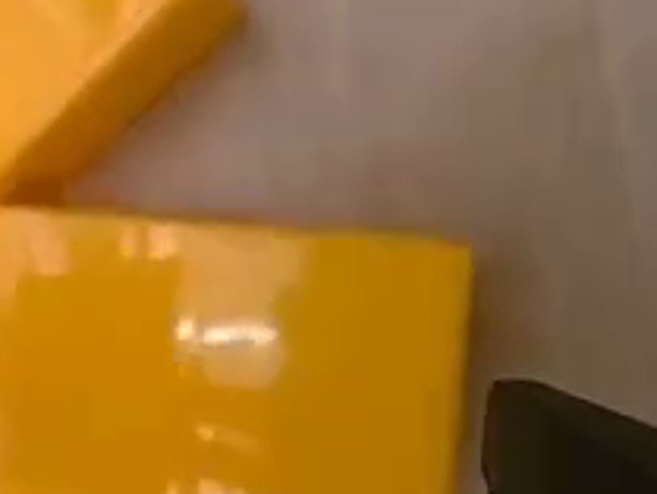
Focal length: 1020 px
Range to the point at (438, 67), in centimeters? Around 15.1 centimeters.
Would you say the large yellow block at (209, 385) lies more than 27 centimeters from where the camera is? No.
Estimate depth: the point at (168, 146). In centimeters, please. Around 15.3 centimeters.
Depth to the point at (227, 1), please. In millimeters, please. Around 140 millimeters.
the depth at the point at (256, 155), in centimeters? Around 15.2 centimeters.
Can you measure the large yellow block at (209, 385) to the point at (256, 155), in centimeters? Around 4.3 centimeters.
